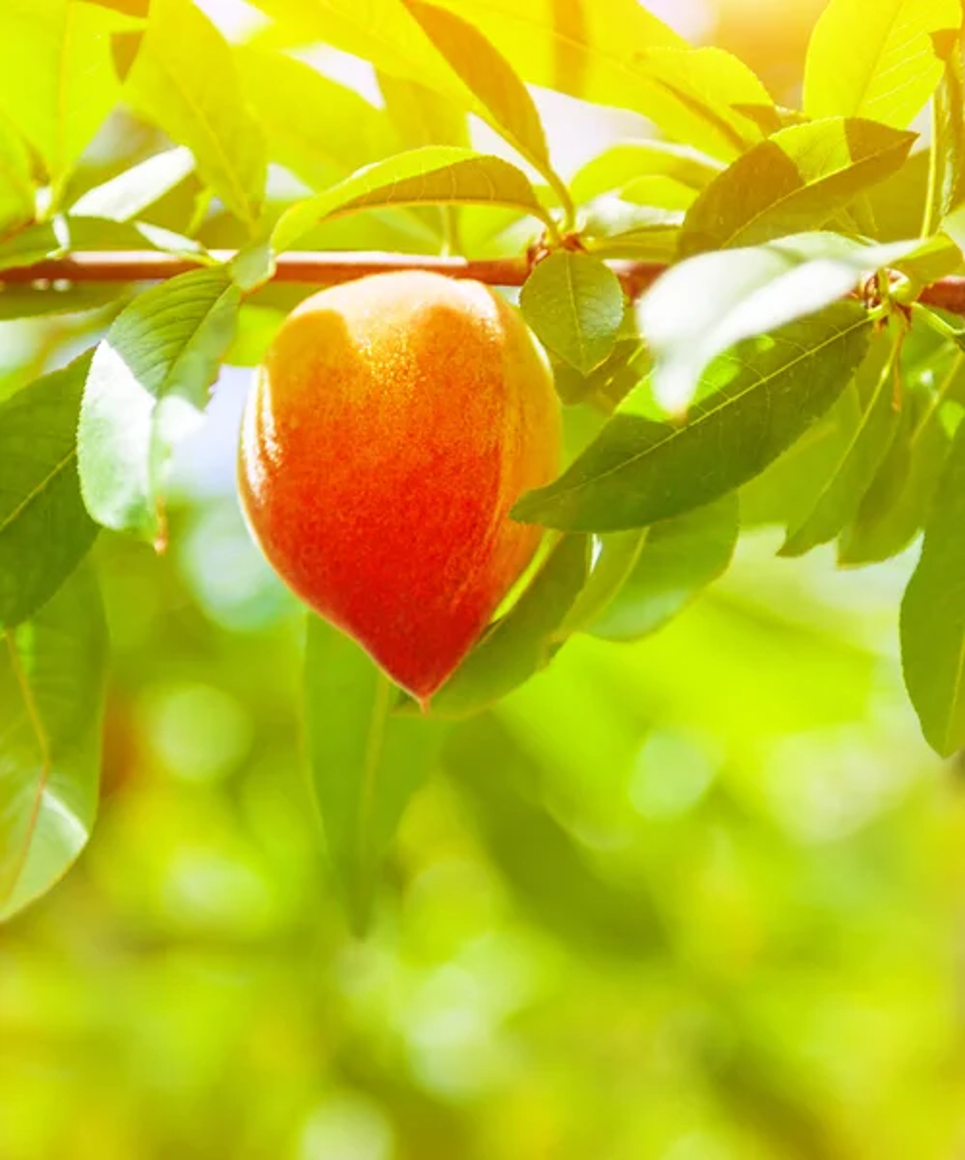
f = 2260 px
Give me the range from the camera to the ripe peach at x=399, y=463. 419 millimetres or so.
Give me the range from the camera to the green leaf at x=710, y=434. 402 millimetres or so.
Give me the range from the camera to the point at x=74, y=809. 471 millimetres or so.
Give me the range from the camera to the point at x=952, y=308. 452 millimetres or so.
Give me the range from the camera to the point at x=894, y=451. 470 millimetres or so.
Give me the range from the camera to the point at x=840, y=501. 464 millimetres or so.
